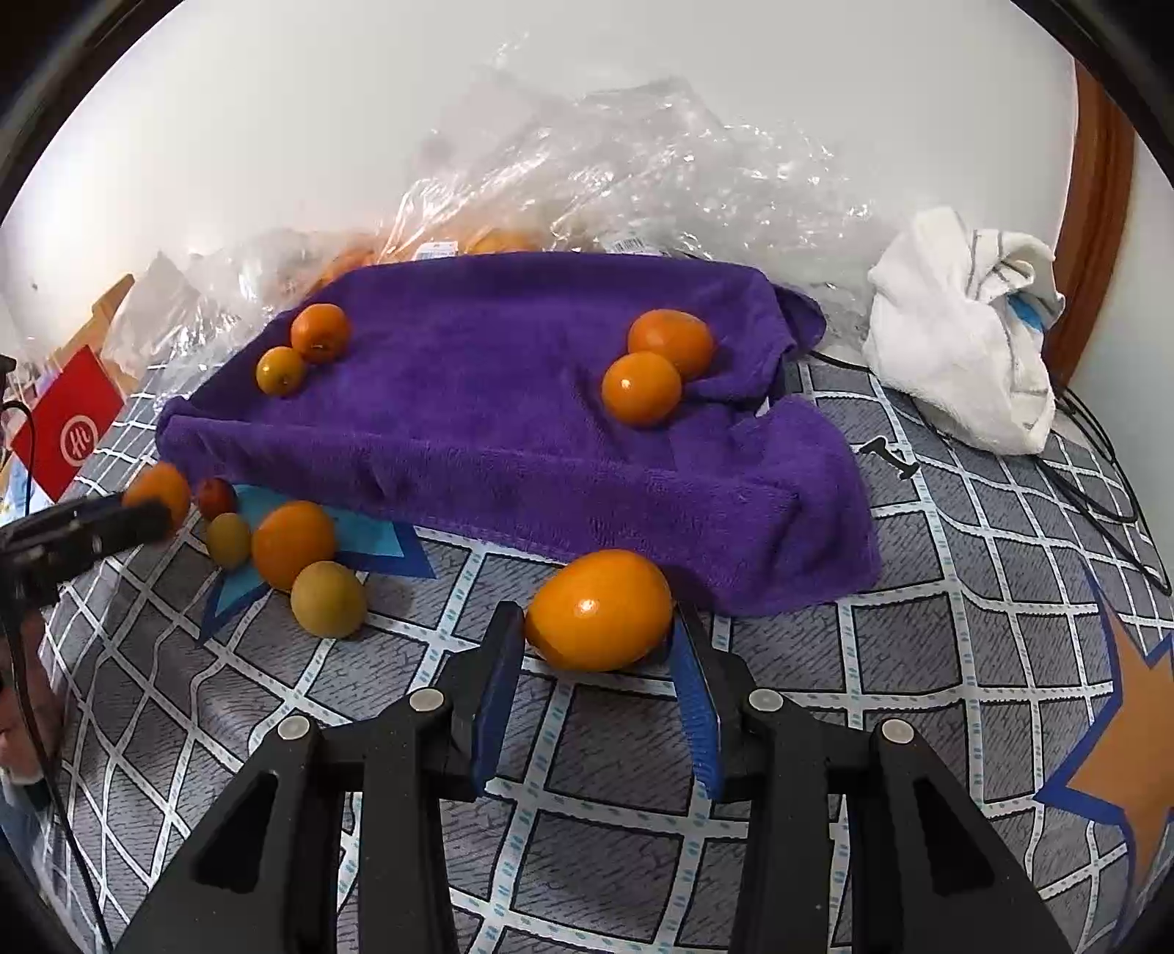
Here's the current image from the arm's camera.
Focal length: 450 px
Going from the purple towel at [458, 415] to the small orange at [642, 385] in camera left/right, up/down and forward/back terms: 0.08 m to the right, 0.01 m up and 0.03 m back.
The side of the image the small orange at [642, 385] must move toward to reach the white cloth at [947, 339] is the right.
